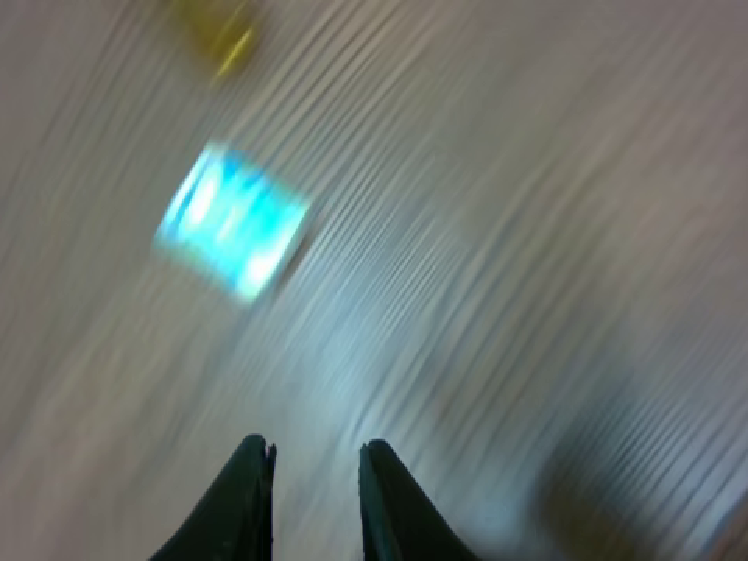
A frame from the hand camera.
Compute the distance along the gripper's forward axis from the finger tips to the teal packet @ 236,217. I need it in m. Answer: approx. 0.228 metres
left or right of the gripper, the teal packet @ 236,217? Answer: left
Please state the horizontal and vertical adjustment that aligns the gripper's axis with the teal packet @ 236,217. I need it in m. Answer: 0.060 metres to the left, then 0.025 metres down
